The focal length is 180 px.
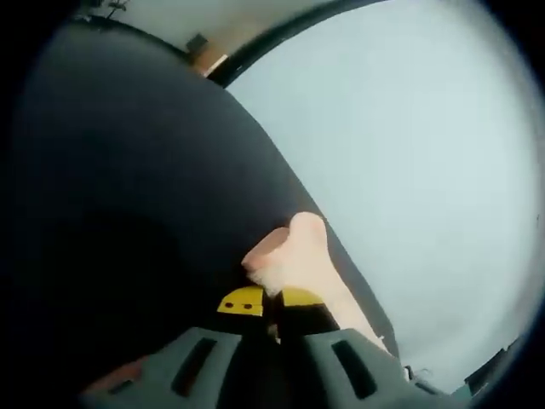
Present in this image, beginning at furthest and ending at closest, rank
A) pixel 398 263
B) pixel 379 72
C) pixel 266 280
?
pixel 398 263 > pixel 379 72 > pixel 266 280

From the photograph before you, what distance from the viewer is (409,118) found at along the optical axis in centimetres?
40.0

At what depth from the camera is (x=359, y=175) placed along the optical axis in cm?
49.3

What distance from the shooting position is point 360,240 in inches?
21.04

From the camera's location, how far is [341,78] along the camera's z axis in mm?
431

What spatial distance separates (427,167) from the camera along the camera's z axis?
1.360 ft

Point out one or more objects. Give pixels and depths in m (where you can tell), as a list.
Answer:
- dark towel [128,221]
- bench [426,170]: 0.419 m
- table [409,170]: 0.440 m

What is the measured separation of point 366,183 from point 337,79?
0.338 m

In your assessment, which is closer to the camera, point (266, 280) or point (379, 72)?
point (266, 280)

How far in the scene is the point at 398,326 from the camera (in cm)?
55.5

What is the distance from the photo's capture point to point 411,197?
1.491 feet

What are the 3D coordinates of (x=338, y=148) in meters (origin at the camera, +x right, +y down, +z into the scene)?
(0.184, -0.167, 0.493)

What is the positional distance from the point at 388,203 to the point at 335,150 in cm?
23.4

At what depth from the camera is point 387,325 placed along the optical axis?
48.1 centimetres

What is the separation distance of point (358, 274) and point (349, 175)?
0.307 m

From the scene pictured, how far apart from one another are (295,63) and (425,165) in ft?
1.747

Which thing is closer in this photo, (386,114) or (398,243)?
(386,114)

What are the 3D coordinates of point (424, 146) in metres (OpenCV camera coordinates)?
(0.471, -0.184, 0.404)
